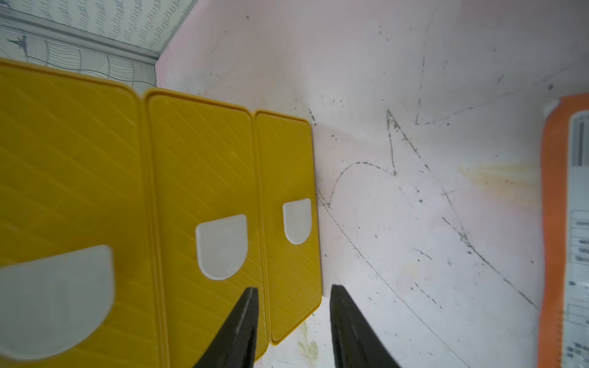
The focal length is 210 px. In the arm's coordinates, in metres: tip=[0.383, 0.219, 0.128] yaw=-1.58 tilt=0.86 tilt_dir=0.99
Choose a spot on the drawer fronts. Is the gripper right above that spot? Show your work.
Drawer fronts: at (223, 197)
Where the gripper would land: (385, 240)
Error right in the image ≈ -0.070 m
Error up in the image ≈ 0.036 m
Image right, in the arm's axes = (cos(yaw), sin(yaw)) = (cos(-1.58), sin(-1.58)) = (-0.009, -1.000)
Image up, in the arm's axes = (-sin(yaw), cos(yaw)) = (1.000, -0.009)
Move = error right · image right + error up · image up = -0.070 · (-0.009, -1.000) + 0.036 · (1.000, -0.009) = (0.037, 0.070) m
Target = tip + move = (0.383, 0.219) + (0.037, 0.070) = (0.420, 0.289) m
Length of the move = √(0.037² + 0.070²) = 0.079 m
Lined up (within 0.02 m)? 0.079 ≥ 0.02, so no
